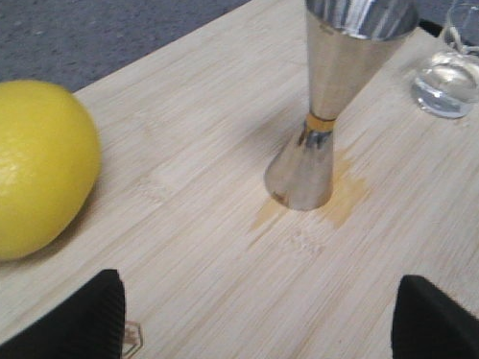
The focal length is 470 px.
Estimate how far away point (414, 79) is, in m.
0.353
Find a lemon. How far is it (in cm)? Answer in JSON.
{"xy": [27, 137], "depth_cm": 18.9}
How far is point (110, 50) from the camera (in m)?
0.349
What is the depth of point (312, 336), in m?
0.216
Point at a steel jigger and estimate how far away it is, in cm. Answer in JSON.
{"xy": [360, 17], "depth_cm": 20.8}
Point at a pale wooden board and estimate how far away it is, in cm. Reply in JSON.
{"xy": [261, 302], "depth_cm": 22.2}
